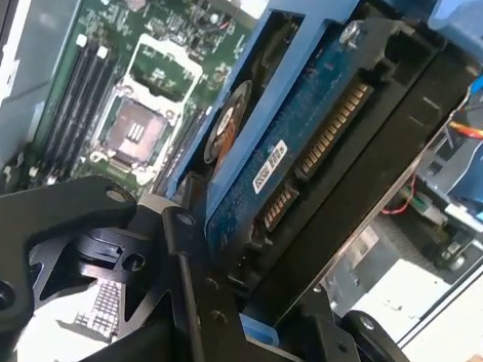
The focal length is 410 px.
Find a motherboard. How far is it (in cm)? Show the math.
Location: (151, 52)
Opposite edges: (59, 69), (193, 120)
Size in pixels = sqrt((193 - 59)**2 + (120 - 69)**2) = 143 px
Actual size ~ 14.3 cm
Depth = focal length * actual size / size in pixels = 410 * 14.3 / 143 = 41.0 cm
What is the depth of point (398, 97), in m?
0.086
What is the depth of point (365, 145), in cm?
9.0
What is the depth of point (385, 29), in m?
0.085
